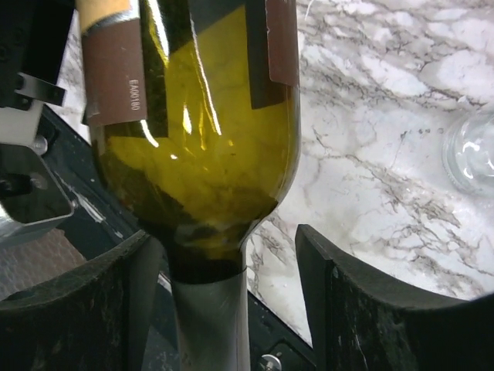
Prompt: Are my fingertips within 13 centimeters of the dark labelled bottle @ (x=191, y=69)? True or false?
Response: true

